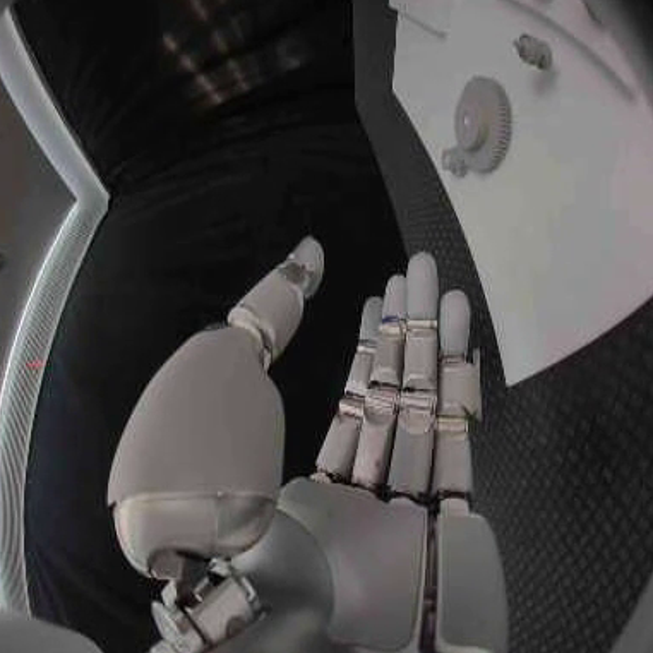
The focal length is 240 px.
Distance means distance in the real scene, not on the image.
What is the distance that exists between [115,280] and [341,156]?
50.67 inches

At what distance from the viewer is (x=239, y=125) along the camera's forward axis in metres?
1.223

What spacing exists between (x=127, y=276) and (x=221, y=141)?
0.879 meters

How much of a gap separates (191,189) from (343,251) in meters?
0.934

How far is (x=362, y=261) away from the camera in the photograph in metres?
0.832

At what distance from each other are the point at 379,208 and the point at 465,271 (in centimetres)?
77.5

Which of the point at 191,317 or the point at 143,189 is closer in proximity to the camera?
the point at 191,317

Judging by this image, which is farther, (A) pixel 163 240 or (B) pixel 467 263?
(A) pixel 163 240

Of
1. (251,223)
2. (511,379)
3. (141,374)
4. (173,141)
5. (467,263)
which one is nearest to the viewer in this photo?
(511,379)

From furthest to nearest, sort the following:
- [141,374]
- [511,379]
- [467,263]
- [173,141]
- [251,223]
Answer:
[173,141] > [251,223] > [141,374] > [467,263] > [511,379]

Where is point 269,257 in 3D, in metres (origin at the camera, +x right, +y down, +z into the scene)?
(-0.211, -0.210, 0.853)

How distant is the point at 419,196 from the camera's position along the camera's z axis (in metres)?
0.290

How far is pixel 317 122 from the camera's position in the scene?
1149 mm

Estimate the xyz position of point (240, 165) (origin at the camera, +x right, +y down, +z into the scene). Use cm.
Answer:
(-44.6, -70.9, 110.4)

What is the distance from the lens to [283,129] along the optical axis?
1.181 metres

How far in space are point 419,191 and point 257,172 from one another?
1026 mm

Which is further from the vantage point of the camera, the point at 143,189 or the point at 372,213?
the point at 143,189

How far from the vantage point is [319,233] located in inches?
34.64

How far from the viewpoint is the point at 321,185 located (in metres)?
0.983

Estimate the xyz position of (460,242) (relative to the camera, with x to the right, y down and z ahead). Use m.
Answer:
(0.135, -0.068, 0.210)

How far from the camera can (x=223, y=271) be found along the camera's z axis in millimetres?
845

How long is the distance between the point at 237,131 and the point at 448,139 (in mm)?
1475

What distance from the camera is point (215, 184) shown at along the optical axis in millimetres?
1074
